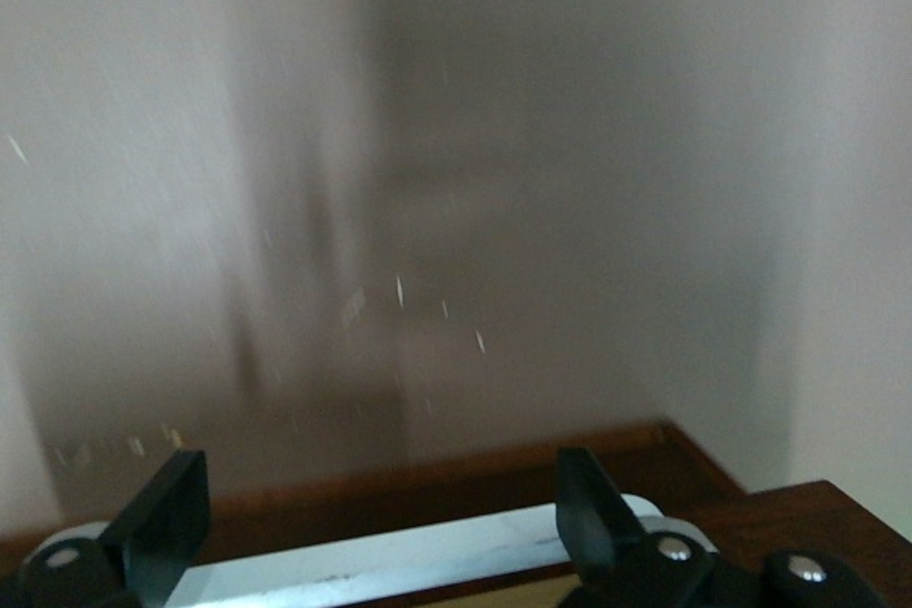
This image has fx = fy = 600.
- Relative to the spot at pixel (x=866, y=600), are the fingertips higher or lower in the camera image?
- Higher.
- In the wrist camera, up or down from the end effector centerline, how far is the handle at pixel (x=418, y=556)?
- 2.8 centimetres down.
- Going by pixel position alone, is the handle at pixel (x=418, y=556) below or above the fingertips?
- Below.
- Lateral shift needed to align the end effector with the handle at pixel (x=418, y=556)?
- 1.0 centimetres to the right.
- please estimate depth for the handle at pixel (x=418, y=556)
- 17.0 centimetres.
